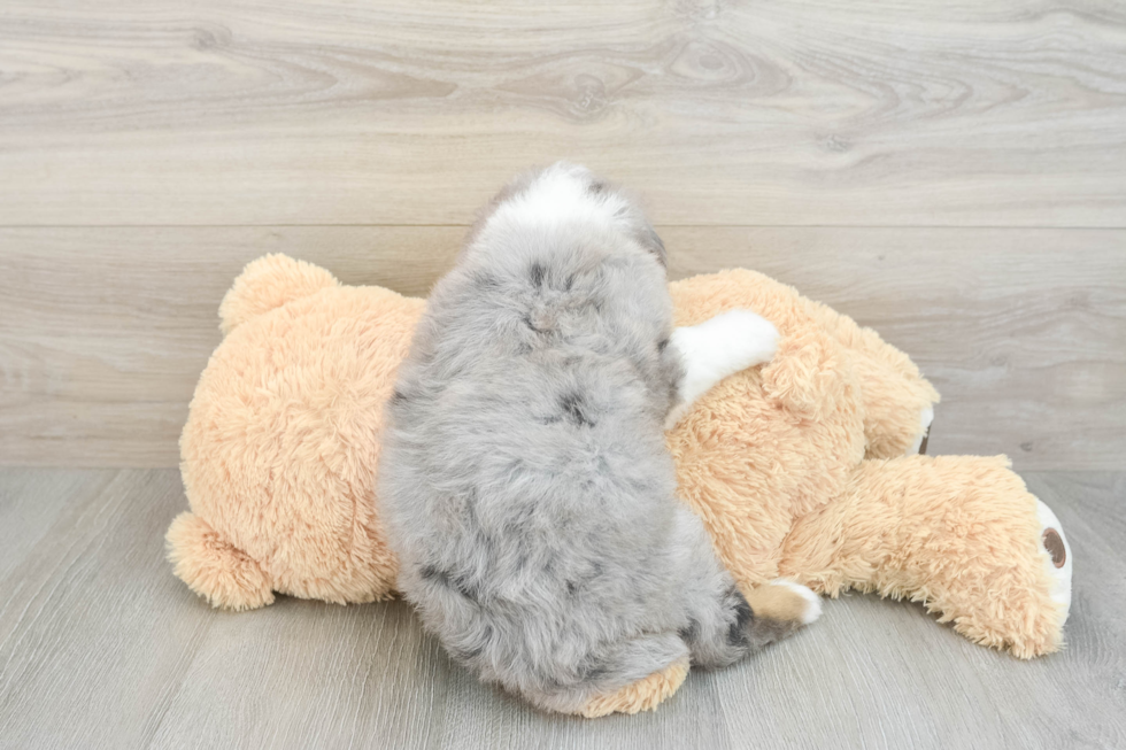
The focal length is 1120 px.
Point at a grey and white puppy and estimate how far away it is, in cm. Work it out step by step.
Location: (563, 453)
Endpoints: (540, 172), (586, 701)
Apparent size = √((586 − 540)² + (701 − 172)²) = 531 px
Real size ≈ 29.1 cm
Depth = focal length × real size ÷ apparent size = 1120 × 29.1 ÷ 531 = 61.4 cm
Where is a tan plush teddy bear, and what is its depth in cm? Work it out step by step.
Location: (733, 469)
Endpoints: (189, 420), (1057, 524)
Apparent size = √((1057 − 189)² + (524 − 420)²) = 874 px
Real size ≈ 55.5 cm
Depth = focal length × real size ÷ apparent size = 1120 × 55.5 ÷ 874 = 71.1 cm
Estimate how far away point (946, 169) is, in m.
0.81
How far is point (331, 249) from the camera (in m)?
0.83
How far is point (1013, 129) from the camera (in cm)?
79.4
